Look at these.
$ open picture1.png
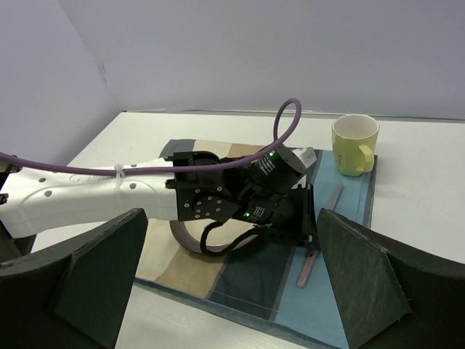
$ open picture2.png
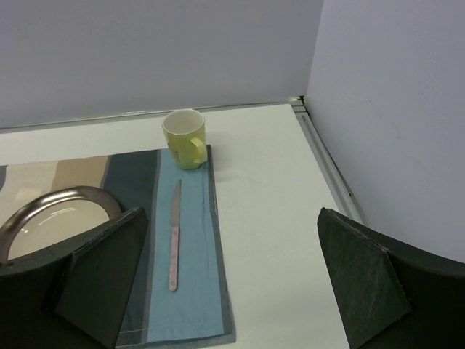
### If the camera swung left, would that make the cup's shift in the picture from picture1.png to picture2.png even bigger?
no

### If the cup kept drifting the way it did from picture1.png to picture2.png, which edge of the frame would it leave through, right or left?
left

